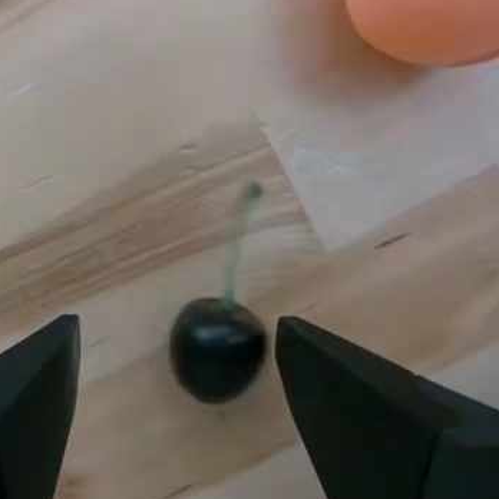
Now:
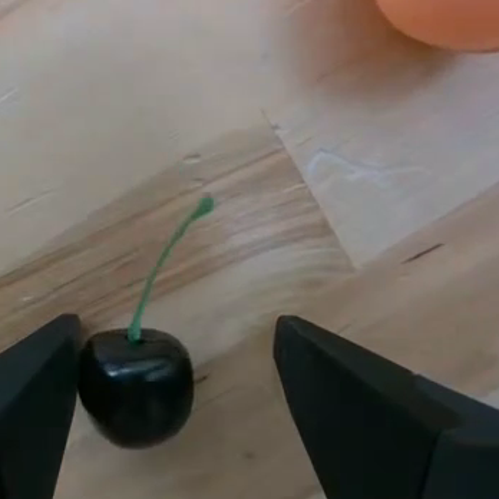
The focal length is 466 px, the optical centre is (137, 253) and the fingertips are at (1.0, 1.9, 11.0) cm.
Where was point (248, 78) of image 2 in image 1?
[238, 85]
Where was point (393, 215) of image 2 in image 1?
[366, 206]
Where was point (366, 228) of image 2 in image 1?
[340, 217]
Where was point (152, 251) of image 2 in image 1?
[149, 229]
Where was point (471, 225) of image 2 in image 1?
[433, 223]
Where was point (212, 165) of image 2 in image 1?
[205, 156]
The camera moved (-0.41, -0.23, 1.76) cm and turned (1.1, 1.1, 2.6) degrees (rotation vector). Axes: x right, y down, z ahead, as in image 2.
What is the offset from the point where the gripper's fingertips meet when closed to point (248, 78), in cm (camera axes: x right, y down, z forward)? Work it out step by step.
In image 1: (238, 85)
Lens distortion: small
Corrected for the turn = (238, 85) rotated by (-1.1, -1.1, -2.6) degrees = (221, 92)
Disparity in x = 221 − 248 = -27 px
Pixels from centre = 221 − 137 = 84 px
Depth = (focal length × move right − pixels from centre × move ahead) / disparity = (466 × (-0.41) − 84 × 1.76) / (-27) = (-191.06 − 147.84) / (-27) = -338.9 / (-27) = 12.6 cm
Right of the camera = (x − centre x) × depth / focal length = (248 − 137) × 12.6 / 466 = 3.0 cm
Down from the camera = (y − centre y) × depth / focal length = (78 − 253) × 12.6 / 466 = -4.7 cm
From the fingertips = (right, down, depth) − fingertips = (3.0, -4.7, 12.6) − (1.0, 1.9, 11.0) = (2.0, -6.6, 1.6) cm
Between the fingers? no
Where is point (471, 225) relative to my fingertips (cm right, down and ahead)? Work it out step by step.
In image 1: (433, 223)
Lens distortion: small
Corrected for the turn = (433, 223) rotated by (-1.1, -1.1, -2.6) degrees = (419, 219)
Disparity in x = 419 − 471 = -52 px
Pixels from centre = 419 − 137 = 282 px
Depth = (focal length × move right − pixels from centre × move ahead) / disparity = (466 × (-0.41) − 282 × 1.76) / (-52) = (-191.06 − 496.32) / (-52) = -687.38 / (-52) = 13.2 cm
Right of the camera = (x − centre x) × depth / focal length = (471 − 137) × 13.2 / 466 = 9.5 cm
Down from the camera = (y − centre y) × depth / focal length = (225 − 253) × 13.2 / 466 = -0.8 cm
From the fingertips = (right, down, depth) − fingertips = (9.5, -0.8, 13.2) − (1.0, 1.9, 11.0) = (8.5, -2.7, 2.2) cm
Between the fingers? no
